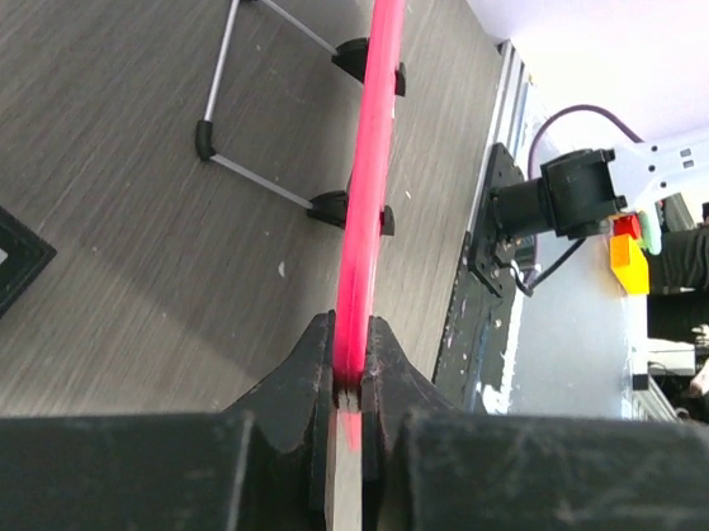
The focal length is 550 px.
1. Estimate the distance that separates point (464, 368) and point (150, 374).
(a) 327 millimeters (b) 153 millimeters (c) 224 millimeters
(a)
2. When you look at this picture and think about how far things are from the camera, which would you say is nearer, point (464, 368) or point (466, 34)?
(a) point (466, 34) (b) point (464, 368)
(b)
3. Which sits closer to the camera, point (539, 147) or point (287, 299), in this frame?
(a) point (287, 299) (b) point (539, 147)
(a)
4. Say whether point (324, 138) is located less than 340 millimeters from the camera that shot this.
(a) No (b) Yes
(a)
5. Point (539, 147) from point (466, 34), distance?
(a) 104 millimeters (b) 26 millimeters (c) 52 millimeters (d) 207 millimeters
(d)
